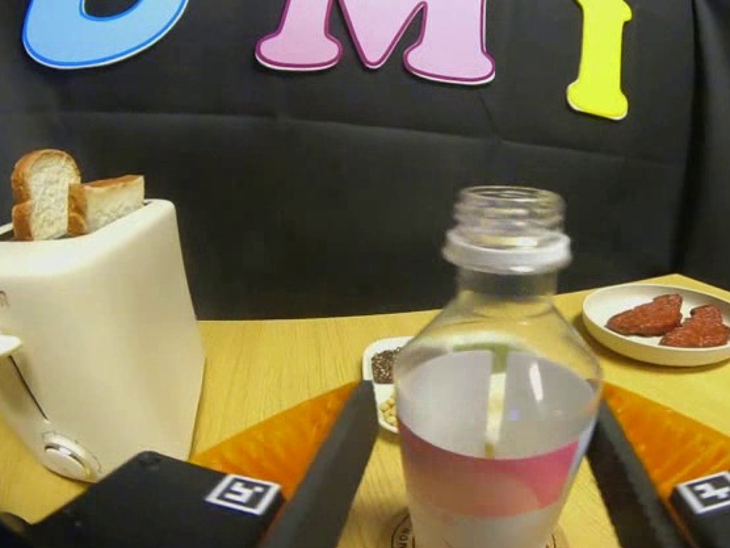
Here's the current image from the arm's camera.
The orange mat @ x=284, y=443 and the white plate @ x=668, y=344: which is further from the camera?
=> the white plate
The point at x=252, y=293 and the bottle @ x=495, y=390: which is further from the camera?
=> the point at x=252, y=293
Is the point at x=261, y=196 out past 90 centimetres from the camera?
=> no
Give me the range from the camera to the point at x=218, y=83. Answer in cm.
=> 44.0 centimetres
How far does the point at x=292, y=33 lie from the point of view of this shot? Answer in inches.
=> 17.3 inches
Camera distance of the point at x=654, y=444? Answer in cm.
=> 8.8 centimetres
